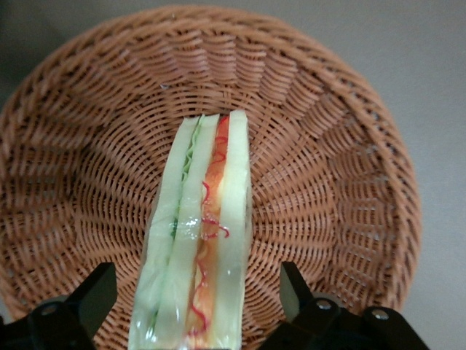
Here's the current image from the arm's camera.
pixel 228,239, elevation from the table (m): 0.09
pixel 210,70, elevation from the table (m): 0.03
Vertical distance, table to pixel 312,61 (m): 0.06
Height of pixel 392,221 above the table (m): 0.05
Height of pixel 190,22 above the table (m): 0.06
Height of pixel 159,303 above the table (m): 0.11
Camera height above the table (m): 0.23
